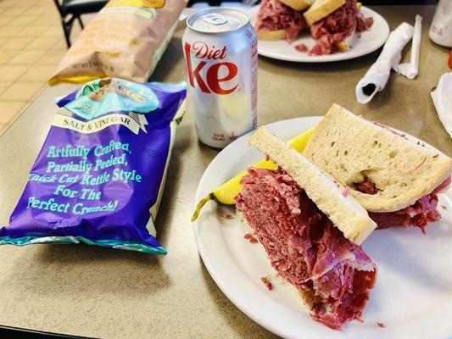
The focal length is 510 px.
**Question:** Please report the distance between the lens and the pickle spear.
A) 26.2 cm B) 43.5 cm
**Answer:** B)

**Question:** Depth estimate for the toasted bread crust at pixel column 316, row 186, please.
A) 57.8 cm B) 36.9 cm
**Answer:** B)

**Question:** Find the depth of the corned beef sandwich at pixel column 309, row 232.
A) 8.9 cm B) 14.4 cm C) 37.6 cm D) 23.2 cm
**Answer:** C)

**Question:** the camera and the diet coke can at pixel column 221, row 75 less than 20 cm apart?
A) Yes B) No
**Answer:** B)

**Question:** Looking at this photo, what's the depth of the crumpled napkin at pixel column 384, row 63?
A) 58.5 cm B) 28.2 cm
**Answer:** A)

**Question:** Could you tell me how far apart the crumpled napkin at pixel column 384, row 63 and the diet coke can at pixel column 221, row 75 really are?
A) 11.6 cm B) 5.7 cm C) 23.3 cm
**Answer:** C)

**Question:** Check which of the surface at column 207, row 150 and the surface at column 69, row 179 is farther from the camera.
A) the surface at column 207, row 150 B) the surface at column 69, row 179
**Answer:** A)

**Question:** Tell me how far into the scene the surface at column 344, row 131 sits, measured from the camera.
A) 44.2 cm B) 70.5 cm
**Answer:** A)

